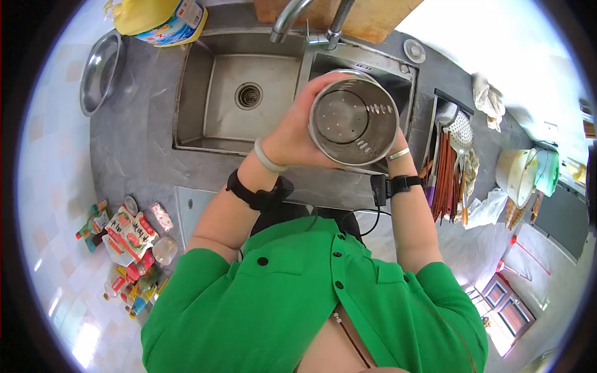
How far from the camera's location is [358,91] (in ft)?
0.976

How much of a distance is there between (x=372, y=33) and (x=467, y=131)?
0.406 metres

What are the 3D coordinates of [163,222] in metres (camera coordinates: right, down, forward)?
(-0.539, 0.124, 0.541)

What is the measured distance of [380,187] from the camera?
1.278 feet

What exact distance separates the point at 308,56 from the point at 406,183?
41.2cm

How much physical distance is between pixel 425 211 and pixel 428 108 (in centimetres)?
36.4

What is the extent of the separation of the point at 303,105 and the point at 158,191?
0.620 meters

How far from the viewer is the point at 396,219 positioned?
36.7cm

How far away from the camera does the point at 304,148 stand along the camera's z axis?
22.5 centimetres

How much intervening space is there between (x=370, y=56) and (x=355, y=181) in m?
0.386

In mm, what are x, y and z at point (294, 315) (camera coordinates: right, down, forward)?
(-16, 125, 159)

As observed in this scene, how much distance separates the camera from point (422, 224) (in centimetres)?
31.7

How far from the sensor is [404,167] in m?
0.376

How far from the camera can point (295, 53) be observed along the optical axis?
600 millimetres

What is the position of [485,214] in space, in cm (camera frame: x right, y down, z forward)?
(88.6, 12.8, 66.0)

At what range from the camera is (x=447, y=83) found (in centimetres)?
45.5

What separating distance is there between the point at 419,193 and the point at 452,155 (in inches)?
10.11

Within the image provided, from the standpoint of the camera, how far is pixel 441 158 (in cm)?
46.1
